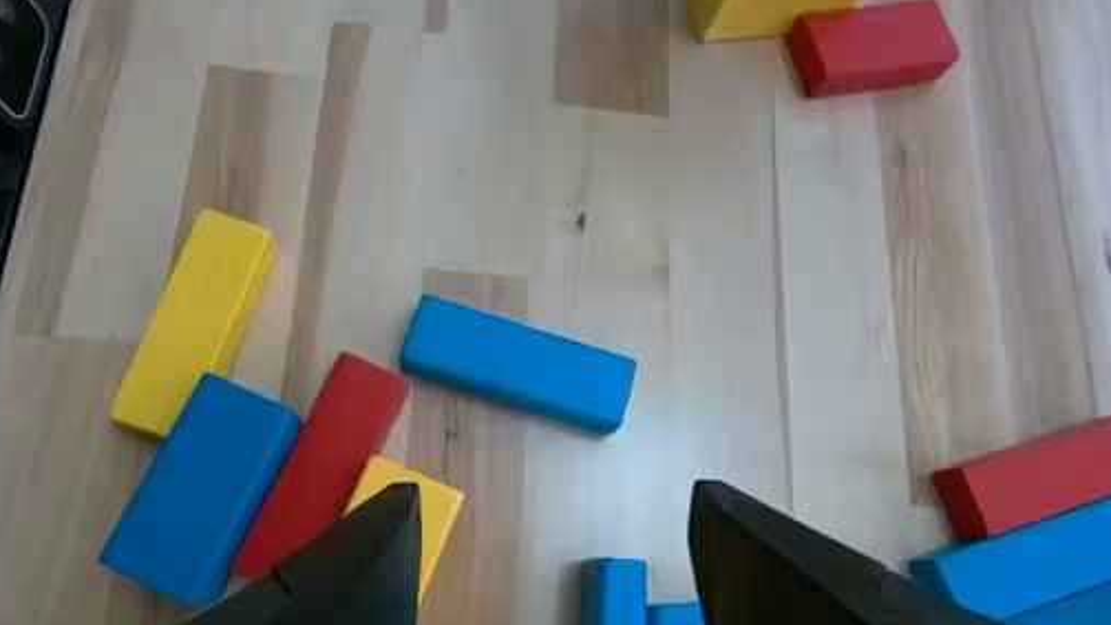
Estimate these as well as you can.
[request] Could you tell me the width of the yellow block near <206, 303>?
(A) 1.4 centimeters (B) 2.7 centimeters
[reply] B
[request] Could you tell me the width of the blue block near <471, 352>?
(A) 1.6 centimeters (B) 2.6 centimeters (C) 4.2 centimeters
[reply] B
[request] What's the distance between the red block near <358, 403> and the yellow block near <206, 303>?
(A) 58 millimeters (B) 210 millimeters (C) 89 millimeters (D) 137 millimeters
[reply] A
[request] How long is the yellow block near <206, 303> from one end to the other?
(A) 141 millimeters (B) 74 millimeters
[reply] B
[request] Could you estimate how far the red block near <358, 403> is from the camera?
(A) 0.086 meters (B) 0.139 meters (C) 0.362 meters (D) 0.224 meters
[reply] D
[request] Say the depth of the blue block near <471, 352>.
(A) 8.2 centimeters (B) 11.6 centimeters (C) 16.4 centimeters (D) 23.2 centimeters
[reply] D
